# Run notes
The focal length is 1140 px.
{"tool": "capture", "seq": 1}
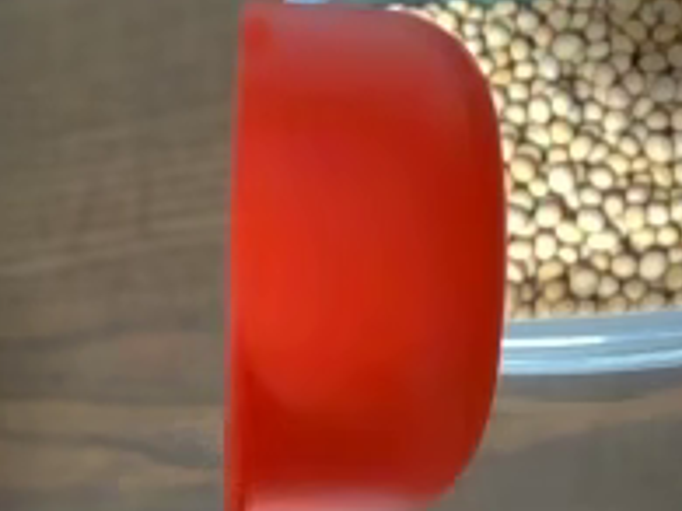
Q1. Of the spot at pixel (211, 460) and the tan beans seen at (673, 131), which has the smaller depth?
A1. tan beans seen at (673, 131)

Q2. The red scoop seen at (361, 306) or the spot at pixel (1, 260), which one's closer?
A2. red scoop seen at (361, 306)

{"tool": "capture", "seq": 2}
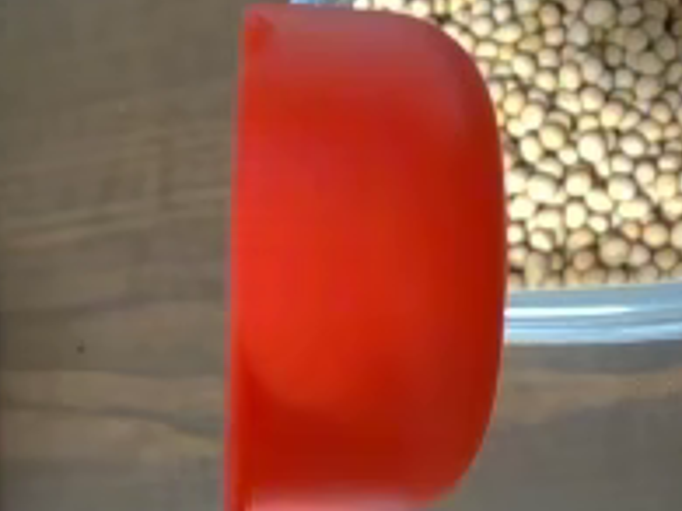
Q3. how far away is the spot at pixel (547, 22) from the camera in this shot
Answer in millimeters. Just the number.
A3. 313

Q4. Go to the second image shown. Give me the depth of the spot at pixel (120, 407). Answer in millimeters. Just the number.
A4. 377

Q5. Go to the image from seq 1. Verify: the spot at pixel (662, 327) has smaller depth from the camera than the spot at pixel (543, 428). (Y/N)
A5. Y

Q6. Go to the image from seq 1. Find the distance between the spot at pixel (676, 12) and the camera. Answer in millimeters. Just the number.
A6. 311

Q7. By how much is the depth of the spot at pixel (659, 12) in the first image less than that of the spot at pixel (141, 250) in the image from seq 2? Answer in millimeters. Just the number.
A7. 76

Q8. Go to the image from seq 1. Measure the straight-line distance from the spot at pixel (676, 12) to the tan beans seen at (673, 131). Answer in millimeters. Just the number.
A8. 33

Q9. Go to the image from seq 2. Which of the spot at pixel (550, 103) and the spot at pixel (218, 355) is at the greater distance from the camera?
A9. spot at pixel (218, 355)

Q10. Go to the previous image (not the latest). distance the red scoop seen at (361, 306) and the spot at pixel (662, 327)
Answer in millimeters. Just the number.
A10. 197

